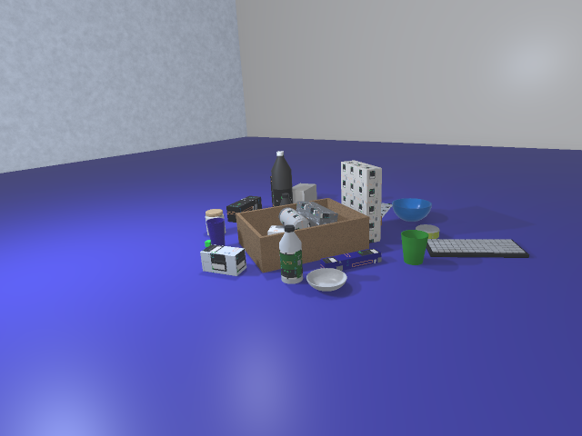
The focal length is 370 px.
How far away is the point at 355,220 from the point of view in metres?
1.255

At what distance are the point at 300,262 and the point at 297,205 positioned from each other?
40.7 cm

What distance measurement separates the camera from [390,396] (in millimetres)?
670

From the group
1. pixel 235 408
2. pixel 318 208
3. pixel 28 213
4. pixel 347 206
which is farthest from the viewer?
pixel 28 213

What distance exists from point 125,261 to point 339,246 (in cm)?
77.0

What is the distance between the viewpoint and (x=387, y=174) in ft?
8.087

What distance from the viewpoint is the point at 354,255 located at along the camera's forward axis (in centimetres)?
117.6

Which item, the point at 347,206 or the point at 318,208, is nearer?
the point at 318,208

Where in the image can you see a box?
(352,260)

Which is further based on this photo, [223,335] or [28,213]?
[28,213]

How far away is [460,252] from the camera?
1.205 meters

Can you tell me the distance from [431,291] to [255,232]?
55.7 cm

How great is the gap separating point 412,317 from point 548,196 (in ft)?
4.469

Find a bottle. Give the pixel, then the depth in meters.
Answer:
(281, 179), 1.559 meters

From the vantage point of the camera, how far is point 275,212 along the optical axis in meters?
1.450

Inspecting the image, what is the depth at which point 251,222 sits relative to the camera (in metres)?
1.423

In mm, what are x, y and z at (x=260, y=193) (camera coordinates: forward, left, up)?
(2154, 179, 141)

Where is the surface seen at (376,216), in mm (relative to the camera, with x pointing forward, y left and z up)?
(1334, -309, 5)

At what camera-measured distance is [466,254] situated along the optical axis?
119.8 centimetres
